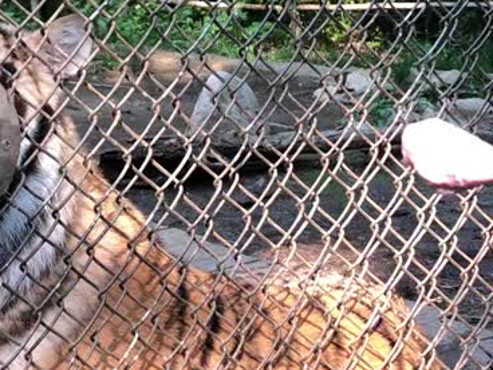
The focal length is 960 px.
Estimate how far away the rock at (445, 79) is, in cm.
1004.7
